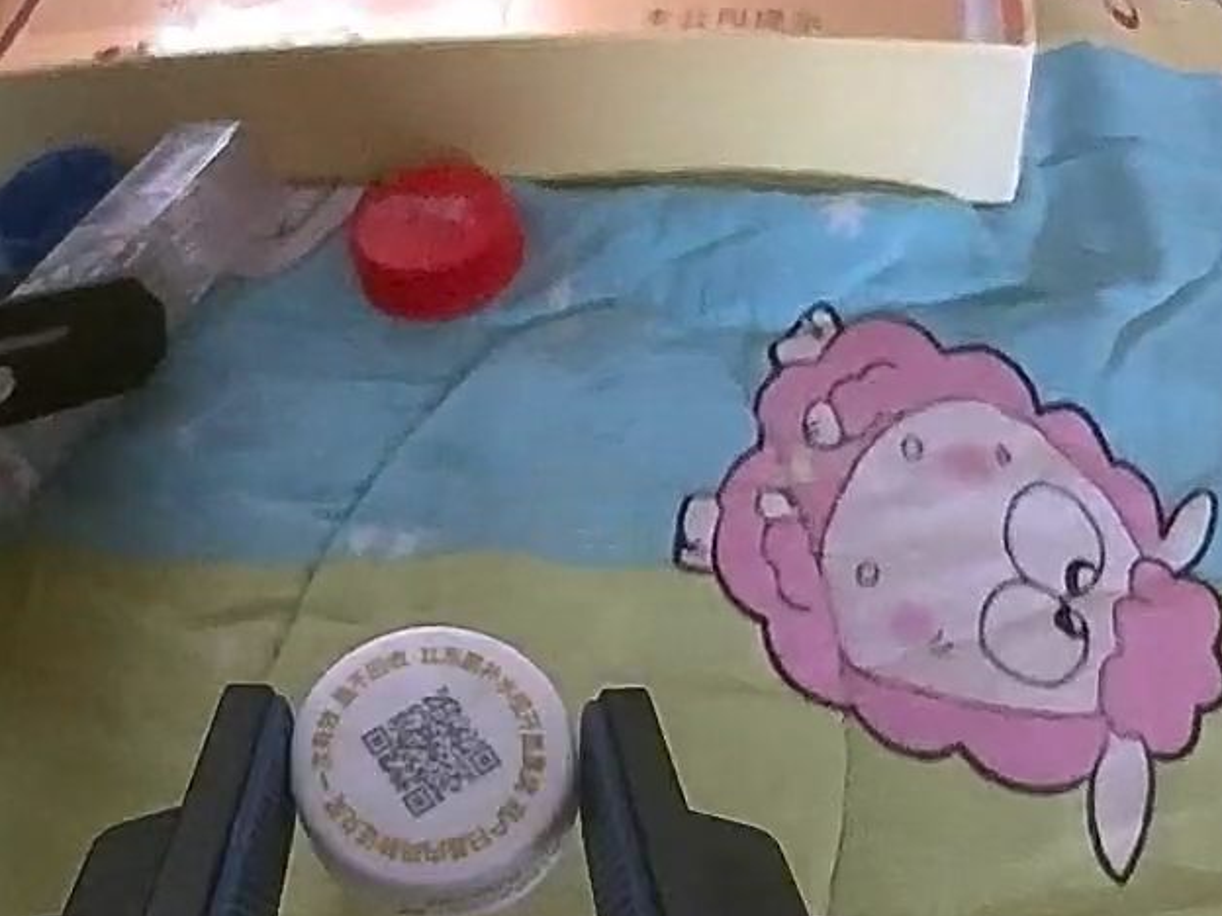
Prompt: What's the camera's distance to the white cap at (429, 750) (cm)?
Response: 11.7 centimetres

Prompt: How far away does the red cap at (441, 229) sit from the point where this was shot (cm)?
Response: 20.7 centimetres

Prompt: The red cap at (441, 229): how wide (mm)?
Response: 30 millimetres

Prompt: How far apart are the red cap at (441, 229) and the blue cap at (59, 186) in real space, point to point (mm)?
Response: 92 millimetres

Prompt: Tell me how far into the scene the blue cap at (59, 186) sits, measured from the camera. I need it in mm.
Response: 246 millimetres

